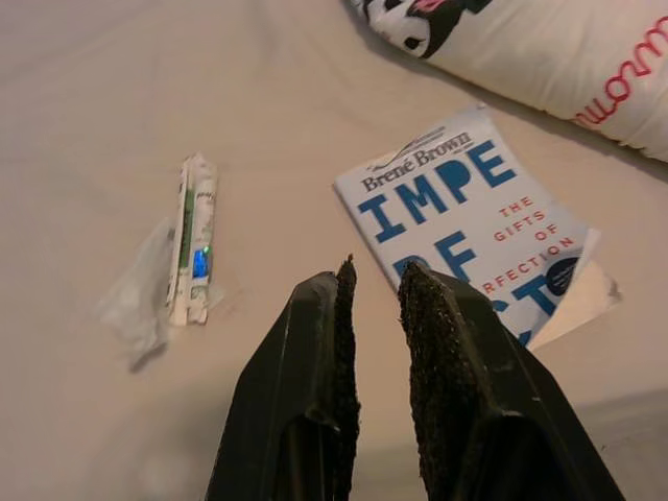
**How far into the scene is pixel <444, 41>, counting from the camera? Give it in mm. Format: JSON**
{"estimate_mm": 392}

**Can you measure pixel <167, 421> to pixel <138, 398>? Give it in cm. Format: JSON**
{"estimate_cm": 2.6}

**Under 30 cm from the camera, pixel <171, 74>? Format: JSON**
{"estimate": false}

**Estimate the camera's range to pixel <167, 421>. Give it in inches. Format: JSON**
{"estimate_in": 10.9}

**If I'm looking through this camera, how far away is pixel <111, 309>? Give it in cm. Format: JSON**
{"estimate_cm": 30.4}

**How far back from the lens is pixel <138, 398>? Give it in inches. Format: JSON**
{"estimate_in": 11.1}

